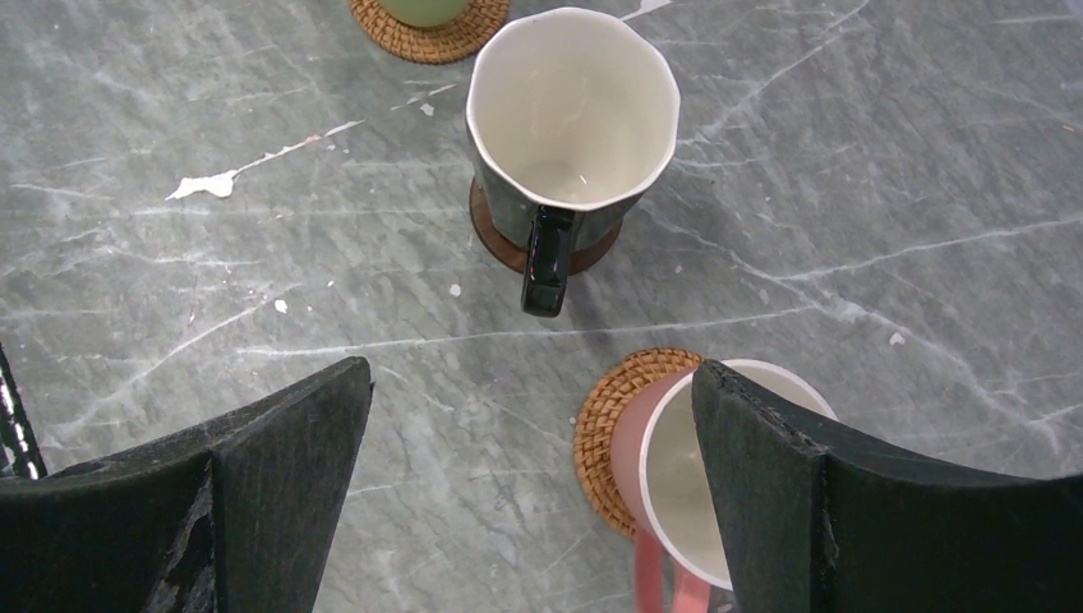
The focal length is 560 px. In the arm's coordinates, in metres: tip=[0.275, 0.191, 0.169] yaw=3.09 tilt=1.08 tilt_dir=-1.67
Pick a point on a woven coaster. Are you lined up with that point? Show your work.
Woven coaster: pixel (648, 364)
Spot straight below the gripper: (514, 399)
Gap right in the picture ≈ 0.075 m
Gap up in the picture ≈ 0.020 m
Picture right, in the arm's axes = (cos(yaw), sin(yaw)) = (cos(3.09), sin(3.09)) = (-0.999, 0.052)
Picture up, in the arm's axes = (-sin(yaw), cos(yaw)) = (-0.052, -0.999)
Move = gap right * picture right + gap up * picture up = 0.075 * (-0.999, 0.052) + 0.020 * (-0.052, -0.999) = (-0.076, -0.016) m
Target = tip + move = (0.275, 0.191) + (-0.076, -0.016) = (0.199, 0.175) m
Length of the move = sqrt((-0.076)^2 + (-0.016)^2) = 0.078 m
Lined up (within 0.02 m)? 0.078 >= 0.02, so no
